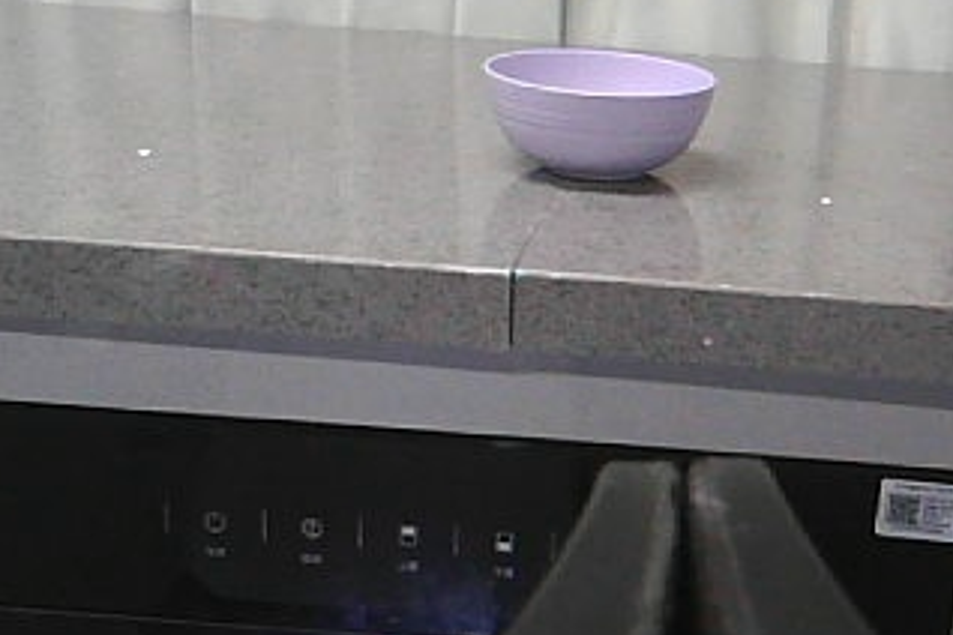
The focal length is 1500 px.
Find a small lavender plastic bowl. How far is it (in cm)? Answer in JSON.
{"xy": [600, 112], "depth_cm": 80.0}
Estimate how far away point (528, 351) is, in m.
0.694
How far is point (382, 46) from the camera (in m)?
1.232
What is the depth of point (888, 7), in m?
1.304
